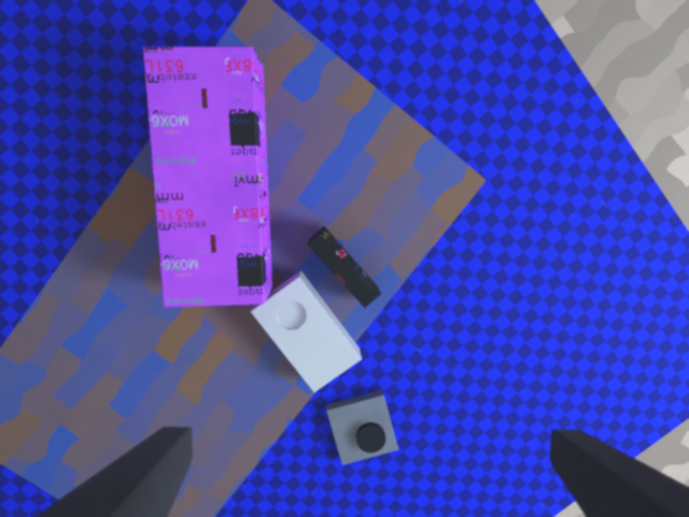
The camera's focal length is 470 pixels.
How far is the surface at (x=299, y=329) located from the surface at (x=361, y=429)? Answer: approx. 0.124 metres
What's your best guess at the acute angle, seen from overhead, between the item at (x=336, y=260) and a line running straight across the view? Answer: approx. 49°
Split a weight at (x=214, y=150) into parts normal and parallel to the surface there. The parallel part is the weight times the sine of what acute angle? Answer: approx. 0°
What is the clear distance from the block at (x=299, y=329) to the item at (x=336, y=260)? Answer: approx. 0.026 metres
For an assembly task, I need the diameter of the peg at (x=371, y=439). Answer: approx. 0.030 metres
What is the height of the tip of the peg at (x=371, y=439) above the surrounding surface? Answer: approx. 0.006 metres
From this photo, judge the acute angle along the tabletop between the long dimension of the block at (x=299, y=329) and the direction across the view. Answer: approx. 54°
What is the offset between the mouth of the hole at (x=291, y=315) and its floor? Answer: approx. 0.004 metres
